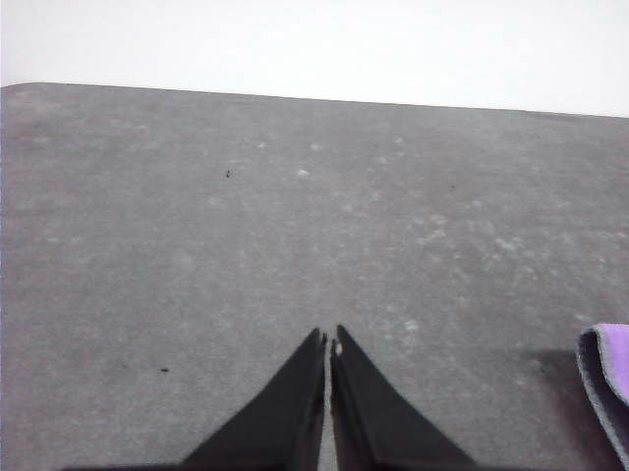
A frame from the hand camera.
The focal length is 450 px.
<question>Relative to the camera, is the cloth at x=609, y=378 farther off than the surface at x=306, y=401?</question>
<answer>yes</answer>
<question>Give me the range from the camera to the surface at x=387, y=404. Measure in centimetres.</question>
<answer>8.6 cm</answer>
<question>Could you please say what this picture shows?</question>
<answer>The picture shows a mostly bare, speckled grey surface with dark gripper fingers at the bottom and part of a purple, folded, cloth-like item at the right edge.</answer>
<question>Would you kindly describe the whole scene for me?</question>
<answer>A mottled grey surface fills most of the view, with a plain, pale background beyond its far edge. Two dark, pointed gripper fingers reach in from the bottom centre, and a soft-looking purple item with a greyish edge is partly visible at the lower right. A few small dark specks and lighter patches are scattered over the surface.</answer>
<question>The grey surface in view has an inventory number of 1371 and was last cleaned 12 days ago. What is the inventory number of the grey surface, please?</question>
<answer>It is 1371.</answer>
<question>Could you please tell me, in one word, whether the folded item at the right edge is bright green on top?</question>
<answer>Purple</answer>
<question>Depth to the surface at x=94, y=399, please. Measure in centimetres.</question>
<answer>23.2 cm</answer>
